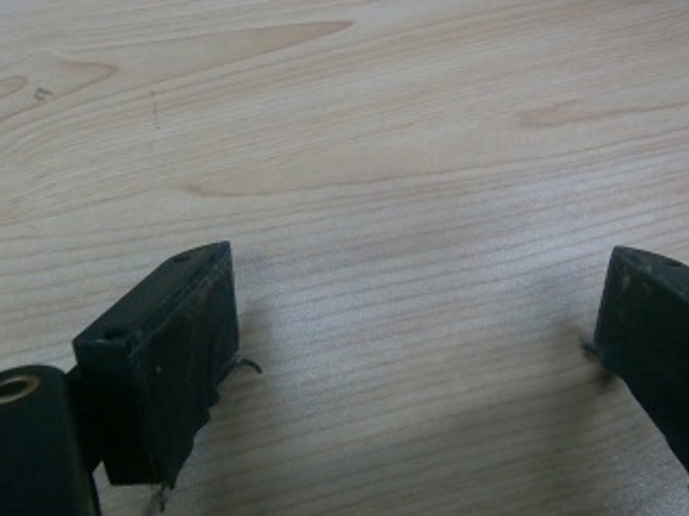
camera range to the spot at pixel (644,198) - 11.5 centimetres
the spot at pixel (304,265) range from camera - 11.2 centimetres
camera-nearest of the spot at pixel (13,308) and the spot at pixel (57,99) - the spot at pixel (13,308)
the spot at pixel (653,493) z-depth - 8.5 centimetres
the spot at pixel (330,99) camera depth - 13.6 centimetres
the spot at pixel (588,20) camera distance - 14.6 centimetres
